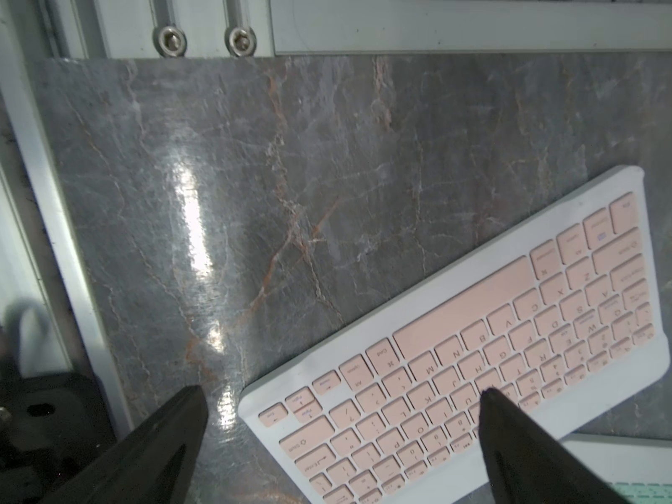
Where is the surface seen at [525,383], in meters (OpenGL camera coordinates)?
(0.116, -0.076, -0.174)

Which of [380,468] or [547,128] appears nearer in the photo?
[547,128]

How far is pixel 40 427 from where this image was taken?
0.132 m

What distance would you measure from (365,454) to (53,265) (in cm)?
18.2

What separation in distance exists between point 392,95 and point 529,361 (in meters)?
0.162

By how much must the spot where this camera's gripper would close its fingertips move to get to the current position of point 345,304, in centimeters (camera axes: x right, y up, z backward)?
(0.4, 2.3, -5.0)

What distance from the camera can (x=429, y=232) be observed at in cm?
14.1

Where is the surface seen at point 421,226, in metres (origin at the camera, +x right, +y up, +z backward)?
(0.042, 0.012, -0.140)

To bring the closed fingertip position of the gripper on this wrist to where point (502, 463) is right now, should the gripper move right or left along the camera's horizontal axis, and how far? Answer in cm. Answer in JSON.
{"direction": "right", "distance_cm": 4.8}

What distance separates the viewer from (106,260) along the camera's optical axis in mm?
123

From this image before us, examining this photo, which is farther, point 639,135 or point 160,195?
point 639,135

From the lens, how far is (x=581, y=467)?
0.209 ft

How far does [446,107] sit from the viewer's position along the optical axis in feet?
0.412

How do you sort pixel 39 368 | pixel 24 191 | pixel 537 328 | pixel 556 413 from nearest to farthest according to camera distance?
pixel 24 191, pixel 39 368, pixel 537 328, pixel 556 413

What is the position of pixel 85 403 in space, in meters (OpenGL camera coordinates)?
(-0.115, -0.065, -0.132)

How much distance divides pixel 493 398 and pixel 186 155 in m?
0.140

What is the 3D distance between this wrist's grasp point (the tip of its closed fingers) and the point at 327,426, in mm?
79

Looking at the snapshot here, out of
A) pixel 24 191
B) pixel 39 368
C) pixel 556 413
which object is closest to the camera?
pixel 24 191

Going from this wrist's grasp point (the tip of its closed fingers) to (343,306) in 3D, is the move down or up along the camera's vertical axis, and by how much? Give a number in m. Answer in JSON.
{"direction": "up", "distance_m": 0.022}

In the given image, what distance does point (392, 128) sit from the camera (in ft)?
0.410

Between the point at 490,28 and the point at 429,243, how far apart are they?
9.5 centimetres

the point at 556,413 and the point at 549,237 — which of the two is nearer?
the point at 549,237

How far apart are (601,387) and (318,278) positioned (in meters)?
0.201

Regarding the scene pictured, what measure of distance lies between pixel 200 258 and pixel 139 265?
0.085ft

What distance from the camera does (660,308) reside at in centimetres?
18.0

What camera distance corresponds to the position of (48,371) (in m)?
0.133

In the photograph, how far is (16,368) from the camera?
0.130 meters
